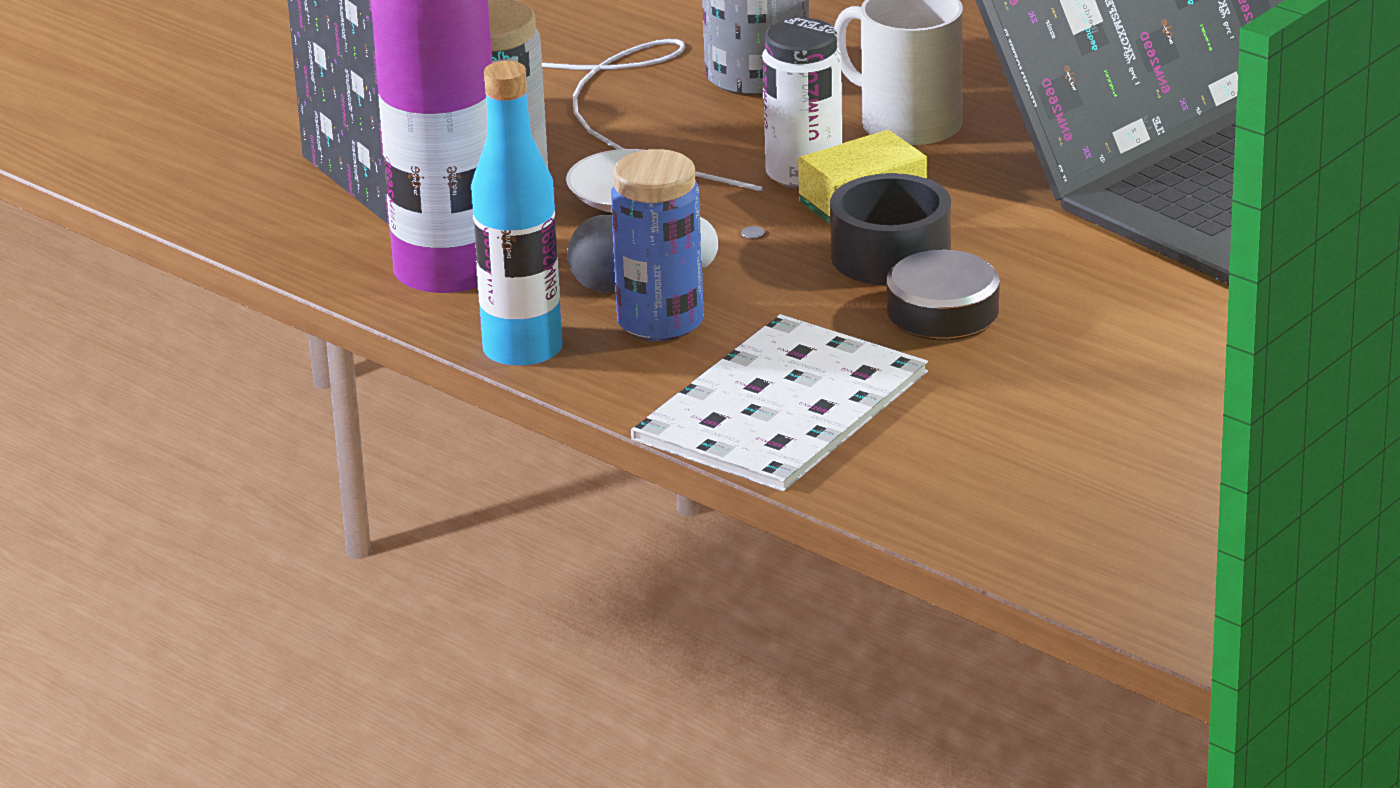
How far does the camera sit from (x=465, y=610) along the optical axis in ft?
14.081

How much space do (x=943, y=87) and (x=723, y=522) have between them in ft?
4.335

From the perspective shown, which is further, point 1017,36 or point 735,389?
point 1017,36

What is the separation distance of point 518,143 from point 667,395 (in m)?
0.216

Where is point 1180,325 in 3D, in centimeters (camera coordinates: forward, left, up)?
(293.3, -36.2, 5.2)

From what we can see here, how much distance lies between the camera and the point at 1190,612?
8.560 feet

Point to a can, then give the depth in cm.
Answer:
(942, 294), 291.5 cm

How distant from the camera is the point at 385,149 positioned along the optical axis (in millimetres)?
2978

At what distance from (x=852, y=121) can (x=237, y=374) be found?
5.478ft

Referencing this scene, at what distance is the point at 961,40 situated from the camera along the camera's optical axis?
3181mm

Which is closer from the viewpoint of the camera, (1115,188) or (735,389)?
(735,389)

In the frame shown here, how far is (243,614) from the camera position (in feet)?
14.105

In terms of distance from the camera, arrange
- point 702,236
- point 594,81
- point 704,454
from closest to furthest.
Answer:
point 704,454 → point 702,236 → point 594,81

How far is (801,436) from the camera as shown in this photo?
2798 mm

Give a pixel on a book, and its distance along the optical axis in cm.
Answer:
[780, 402], 283.9 cm

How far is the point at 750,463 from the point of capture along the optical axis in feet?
9.086

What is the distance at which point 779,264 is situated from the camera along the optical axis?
303.3cm

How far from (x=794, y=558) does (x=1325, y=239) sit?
2.000m

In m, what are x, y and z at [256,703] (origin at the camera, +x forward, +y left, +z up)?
(4.154, 0.473, -0.330)
